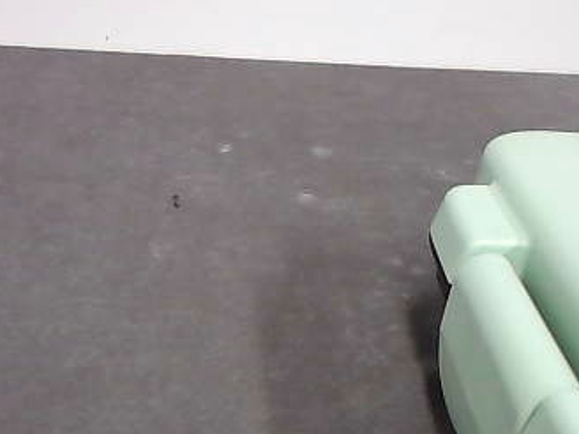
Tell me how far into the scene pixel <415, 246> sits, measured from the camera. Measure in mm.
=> Close to 430 mm.
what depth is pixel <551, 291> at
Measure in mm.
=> 253 mm or so.
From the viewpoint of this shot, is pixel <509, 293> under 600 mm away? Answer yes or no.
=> yes
